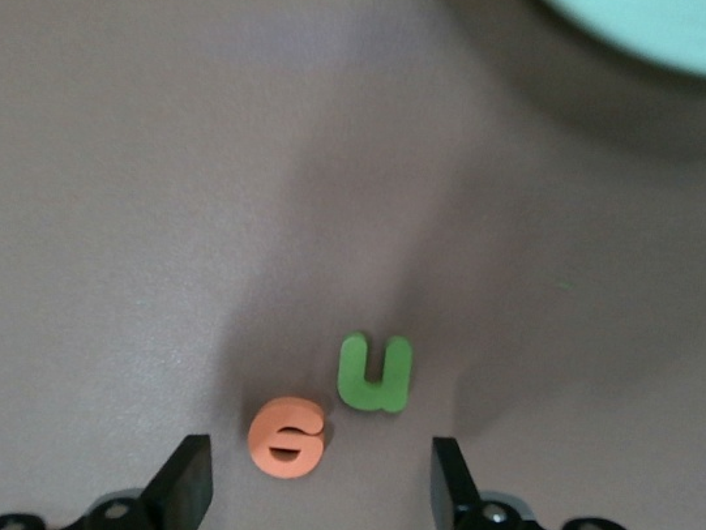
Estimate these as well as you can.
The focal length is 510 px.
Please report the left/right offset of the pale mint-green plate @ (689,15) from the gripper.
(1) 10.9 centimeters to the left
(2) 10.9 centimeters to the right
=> (2)
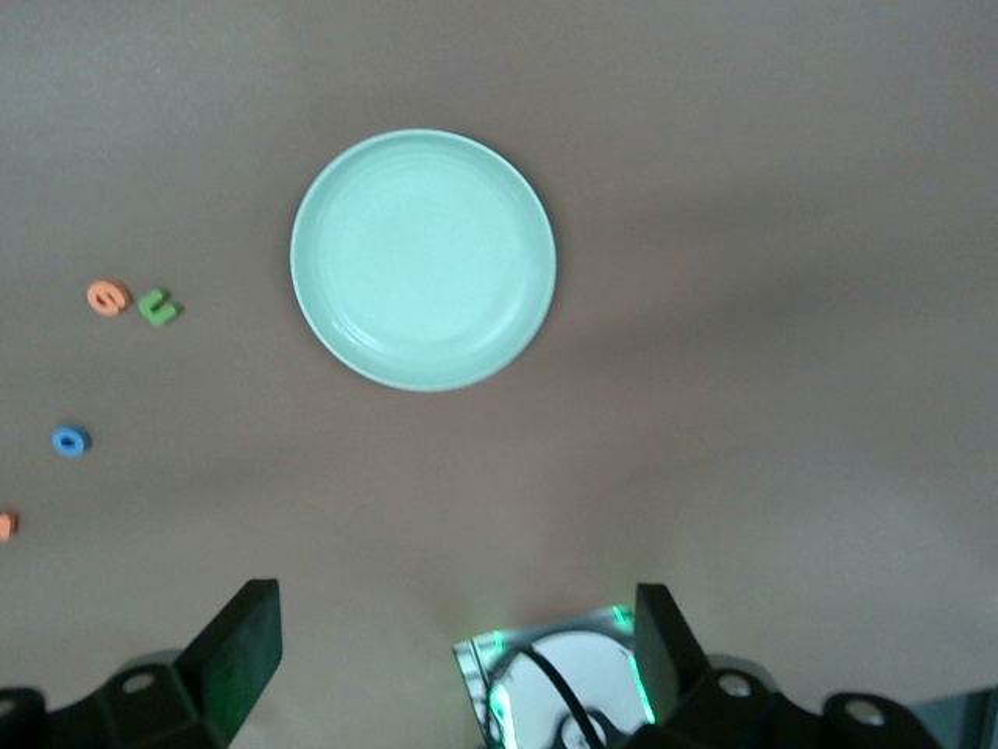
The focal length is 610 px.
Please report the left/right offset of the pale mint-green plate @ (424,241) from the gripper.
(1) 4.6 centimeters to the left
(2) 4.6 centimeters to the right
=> (1)
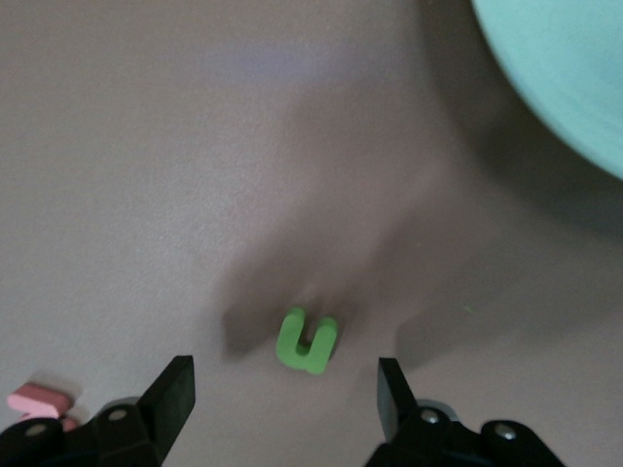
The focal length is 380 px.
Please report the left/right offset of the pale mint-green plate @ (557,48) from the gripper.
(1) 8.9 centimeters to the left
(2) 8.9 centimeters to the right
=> (2)
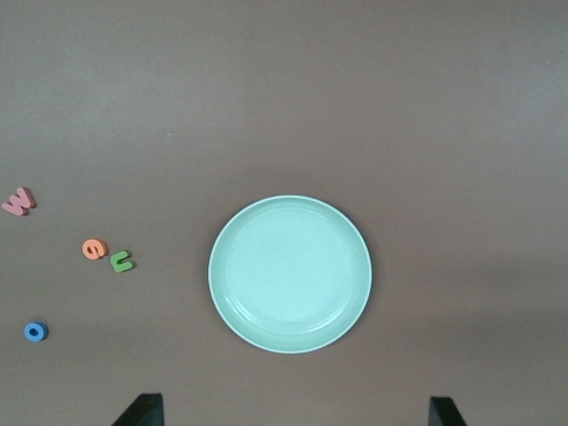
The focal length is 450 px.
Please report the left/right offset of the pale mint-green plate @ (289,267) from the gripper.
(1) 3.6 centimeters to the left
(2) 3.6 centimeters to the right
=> (1)
